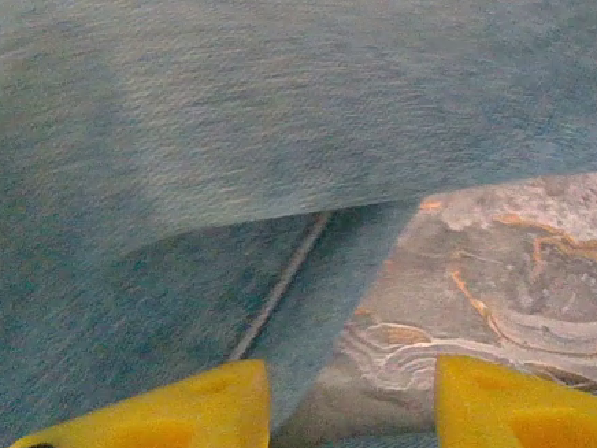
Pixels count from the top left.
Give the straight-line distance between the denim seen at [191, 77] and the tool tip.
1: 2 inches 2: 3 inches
2
